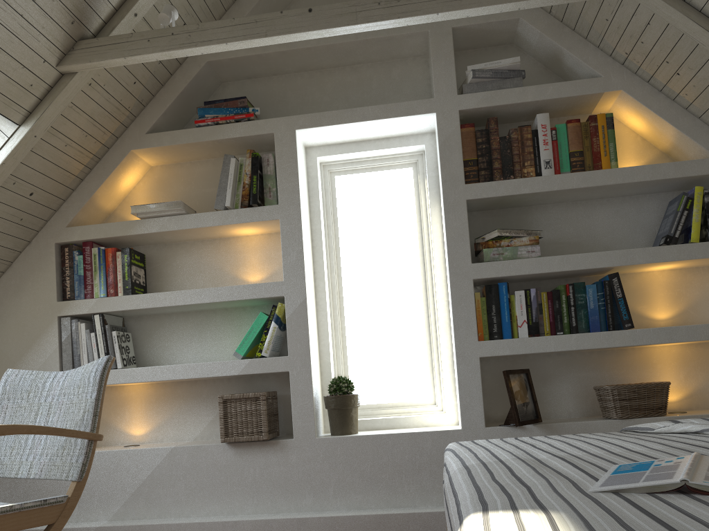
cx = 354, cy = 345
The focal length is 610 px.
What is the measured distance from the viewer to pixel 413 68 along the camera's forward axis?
9.11 ft

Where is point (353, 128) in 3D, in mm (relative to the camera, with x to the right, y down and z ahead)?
(-5, -940, 2652)

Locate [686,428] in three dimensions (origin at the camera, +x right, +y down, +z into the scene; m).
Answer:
(0.89, 0.22, 1.63)

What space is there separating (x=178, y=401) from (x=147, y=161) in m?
1.13

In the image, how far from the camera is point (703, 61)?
7.04 ft

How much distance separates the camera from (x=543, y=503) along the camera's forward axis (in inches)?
37.8

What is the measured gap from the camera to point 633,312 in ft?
8.54

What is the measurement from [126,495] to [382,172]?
1.88 m

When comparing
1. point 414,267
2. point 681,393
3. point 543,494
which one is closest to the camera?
point 543,494

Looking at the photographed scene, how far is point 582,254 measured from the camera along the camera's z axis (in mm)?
2444

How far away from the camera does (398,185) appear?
2922 millimetres

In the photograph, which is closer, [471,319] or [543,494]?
[543,494]

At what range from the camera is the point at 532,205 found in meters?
2.68

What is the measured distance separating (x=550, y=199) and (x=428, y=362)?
89 centimetres

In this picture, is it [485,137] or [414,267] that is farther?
[414,267]

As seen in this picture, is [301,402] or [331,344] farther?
[331,344]

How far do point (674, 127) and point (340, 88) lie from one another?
56.5 inches

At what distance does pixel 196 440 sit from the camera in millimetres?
2811

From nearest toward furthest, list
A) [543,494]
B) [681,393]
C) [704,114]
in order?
[543,494] < [704,114] < [681,393]

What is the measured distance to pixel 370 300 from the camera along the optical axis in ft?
9.54

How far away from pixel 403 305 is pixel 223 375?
2.95ft

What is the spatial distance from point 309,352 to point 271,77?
134 centimetres

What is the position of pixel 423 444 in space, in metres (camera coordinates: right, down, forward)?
(0.28, 0.41, 2.48)
